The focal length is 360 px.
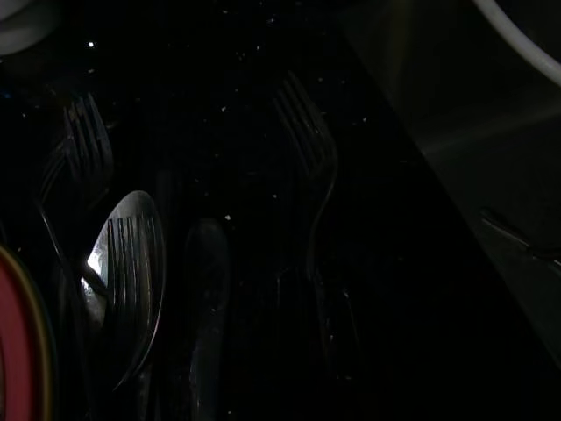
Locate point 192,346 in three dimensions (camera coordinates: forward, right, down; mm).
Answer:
(142, -36, 54)

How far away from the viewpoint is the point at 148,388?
162 mm

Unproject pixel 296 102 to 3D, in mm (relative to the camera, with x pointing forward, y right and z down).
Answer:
(168, 7, -51)

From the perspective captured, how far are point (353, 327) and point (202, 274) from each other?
9.5 centimetres

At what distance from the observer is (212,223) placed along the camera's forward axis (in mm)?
172

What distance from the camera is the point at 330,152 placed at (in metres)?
0.159

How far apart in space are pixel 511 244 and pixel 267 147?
0.272 m

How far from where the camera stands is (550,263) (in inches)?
12.35

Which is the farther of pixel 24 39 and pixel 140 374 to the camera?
pixel 24 39

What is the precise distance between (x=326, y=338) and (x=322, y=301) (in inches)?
0.41

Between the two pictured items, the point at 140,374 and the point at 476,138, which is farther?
the point at 476,138

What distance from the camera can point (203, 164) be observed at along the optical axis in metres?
0.194

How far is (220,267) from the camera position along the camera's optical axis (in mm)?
159

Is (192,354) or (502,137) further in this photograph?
(502,137)

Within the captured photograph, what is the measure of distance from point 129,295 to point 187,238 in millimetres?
34

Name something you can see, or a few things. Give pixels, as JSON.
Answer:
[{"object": "large spoon", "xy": [124, 281]}]

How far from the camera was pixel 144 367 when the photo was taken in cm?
14.9

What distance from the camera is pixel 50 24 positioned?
241 millimetres
